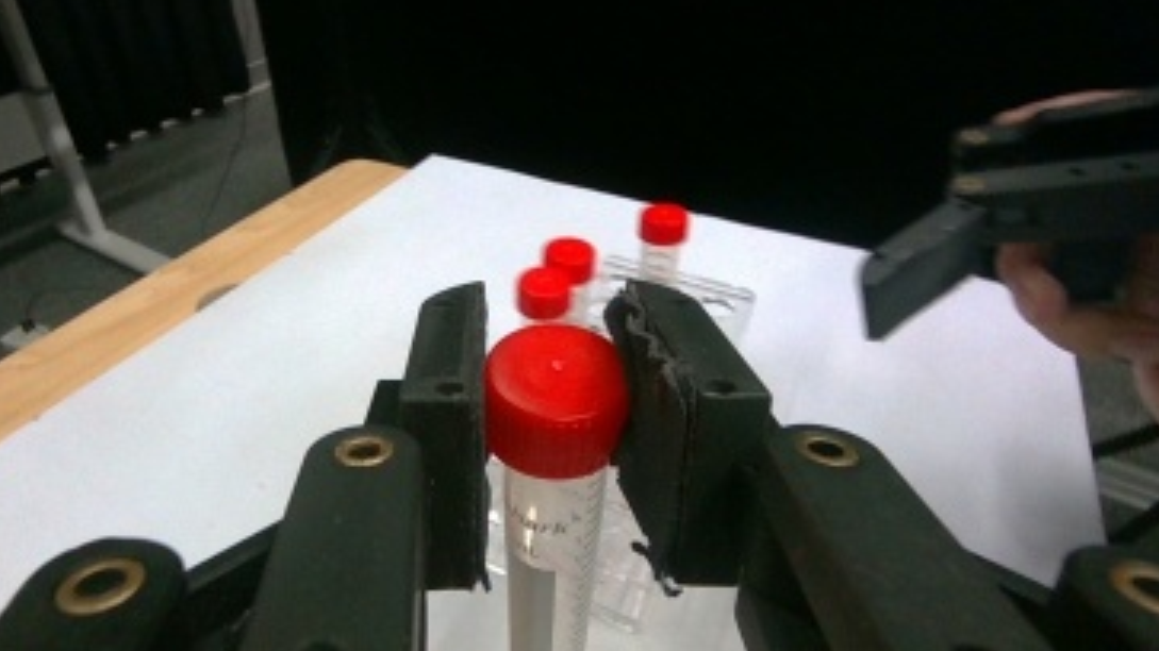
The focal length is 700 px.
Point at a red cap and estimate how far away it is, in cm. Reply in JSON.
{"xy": [557, 394], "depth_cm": 8.5}
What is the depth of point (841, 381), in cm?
39.5
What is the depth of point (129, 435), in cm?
36.8
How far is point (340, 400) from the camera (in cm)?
38.9
